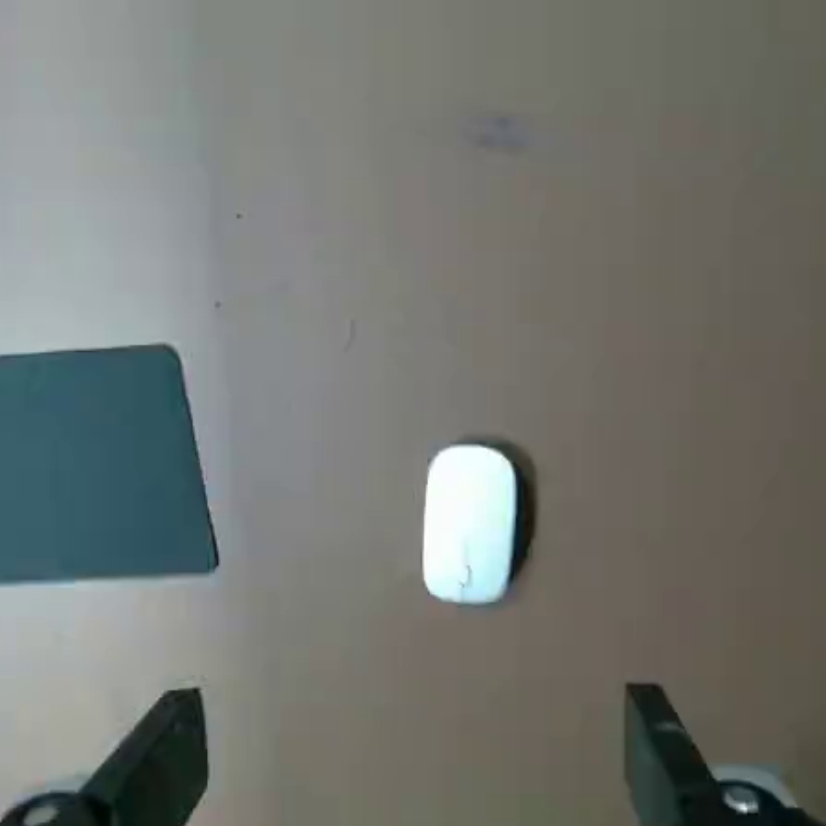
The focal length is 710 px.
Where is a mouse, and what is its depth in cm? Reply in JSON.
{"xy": [470, 524], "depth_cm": 45.6}
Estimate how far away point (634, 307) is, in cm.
43.2
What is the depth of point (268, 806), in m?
0.559
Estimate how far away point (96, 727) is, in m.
0.541
